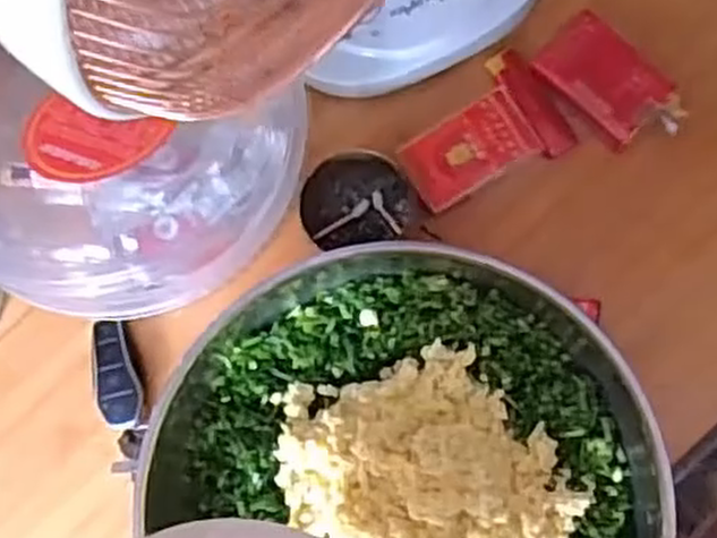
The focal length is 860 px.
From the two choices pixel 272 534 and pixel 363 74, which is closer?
pixel 272 534

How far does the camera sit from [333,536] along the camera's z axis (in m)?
0.515

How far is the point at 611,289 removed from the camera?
1.924 feet

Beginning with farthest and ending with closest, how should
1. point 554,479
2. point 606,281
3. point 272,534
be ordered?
1. point 606,281
2. point 554,479
3. point 272,534

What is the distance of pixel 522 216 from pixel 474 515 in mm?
211

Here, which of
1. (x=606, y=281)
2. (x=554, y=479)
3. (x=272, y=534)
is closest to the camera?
(x=272, y=534)

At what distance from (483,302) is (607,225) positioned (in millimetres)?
114

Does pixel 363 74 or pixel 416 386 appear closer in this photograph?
pixel 416 386

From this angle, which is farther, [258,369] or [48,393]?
[48,393]

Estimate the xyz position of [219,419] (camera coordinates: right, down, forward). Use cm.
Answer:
(-8.9, 9.7, 56.1)

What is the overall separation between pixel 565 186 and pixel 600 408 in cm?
15.9

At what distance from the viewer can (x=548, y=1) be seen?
2.033 ft

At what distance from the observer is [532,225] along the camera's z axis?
590mm

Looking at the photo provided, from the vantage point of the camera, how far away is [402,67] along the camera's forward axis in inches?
23.51

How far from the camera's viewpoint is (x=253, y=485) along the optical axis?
21.49 inches

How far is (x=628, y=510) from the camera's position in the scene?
0.513m

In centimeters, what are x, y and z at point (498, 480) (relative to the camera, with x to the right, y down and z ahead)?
(8.1, 12.2, 48.8)

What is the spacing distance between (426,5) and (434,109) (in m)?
0.073

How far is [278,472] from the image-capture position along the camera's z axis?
1.766ft

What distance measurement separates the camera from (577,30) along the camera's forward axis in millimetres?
583

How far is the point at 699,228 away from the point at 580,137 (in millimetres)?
104

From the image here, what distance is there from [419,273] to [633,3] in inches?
10.00

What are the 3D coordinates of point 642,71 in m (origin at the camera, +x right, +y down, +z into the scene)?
(0.189, -0.131, 0.568)
